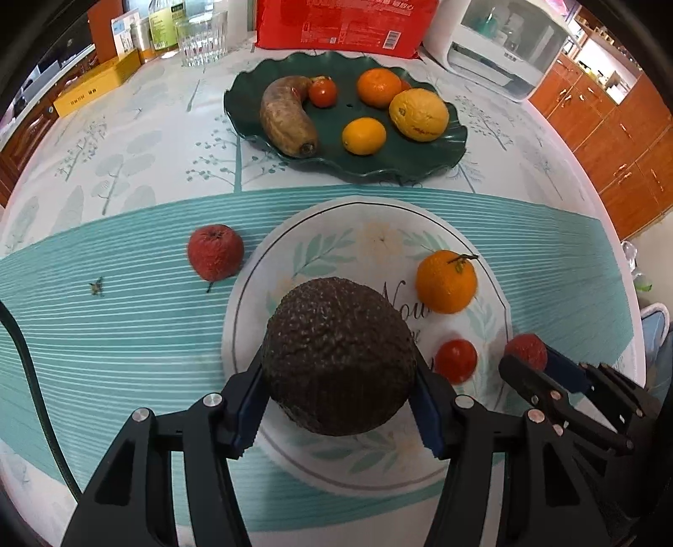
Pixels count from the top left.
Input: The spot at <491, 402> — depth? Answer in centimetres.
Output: 14.7cm
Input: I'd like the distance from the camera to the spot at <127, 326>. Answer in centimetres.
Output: 12.7cm
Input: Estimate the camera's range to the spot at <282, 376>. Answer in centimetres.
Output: 8.1cm
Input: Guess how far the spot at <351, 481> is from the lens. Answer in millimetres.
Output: 119mm
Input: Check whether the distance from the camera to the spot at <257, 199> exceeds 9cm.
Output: yes
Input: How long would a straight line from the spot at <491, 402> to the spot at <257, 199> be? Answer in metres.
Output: 0.223m
